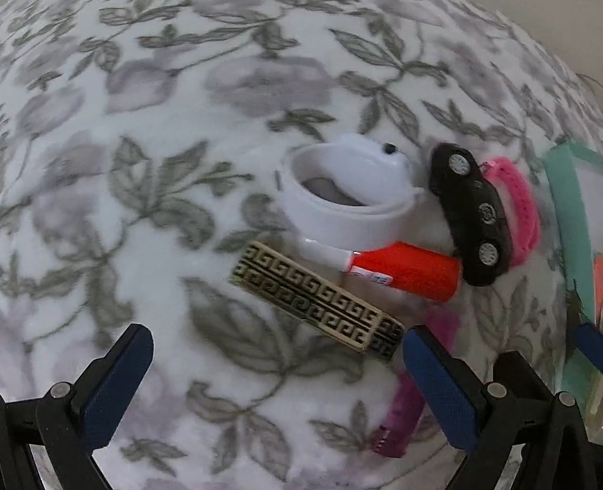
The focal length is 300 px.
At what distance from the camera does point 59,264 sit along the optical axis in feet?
0.388

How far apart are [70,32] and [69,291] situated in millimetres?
234

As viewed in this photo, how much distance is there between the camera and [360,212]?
10.4 cm

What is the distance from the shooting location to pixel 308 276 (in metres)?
0.121

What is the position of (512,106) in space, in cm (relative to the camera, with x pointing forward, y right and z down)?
(17.9, 17.7, -11.2)

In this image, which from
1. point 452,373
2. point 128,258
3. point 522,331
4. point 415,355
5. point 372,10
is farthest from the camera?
point 372,10

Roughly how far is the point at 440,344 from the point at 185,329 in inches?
4.21

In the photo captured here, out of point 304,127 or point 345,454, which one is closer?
point 345,454

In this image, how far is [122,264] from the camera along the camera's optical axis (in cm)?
12.4

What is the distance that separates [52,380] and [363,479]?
177 mm

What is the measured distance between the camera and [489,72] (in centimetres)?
18.4

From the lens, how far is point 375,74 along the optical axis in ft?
0.536

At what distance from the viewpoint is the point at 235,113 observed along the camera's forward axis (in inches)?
5.75

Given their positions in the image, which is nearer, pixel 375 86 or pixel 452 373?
pixel 452 373

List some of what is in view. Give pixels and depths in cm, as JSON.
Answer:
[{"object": "gold patterned bar", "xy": [316, 302], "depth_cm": 11.9}]

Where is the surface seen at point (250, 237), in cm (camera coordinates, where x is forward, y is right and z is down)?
(13.4, -2.3, -0.3)

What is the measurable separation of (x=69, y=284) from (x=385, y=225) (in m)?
0.154

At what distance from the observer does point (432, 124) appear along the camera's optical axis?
6.35 inches
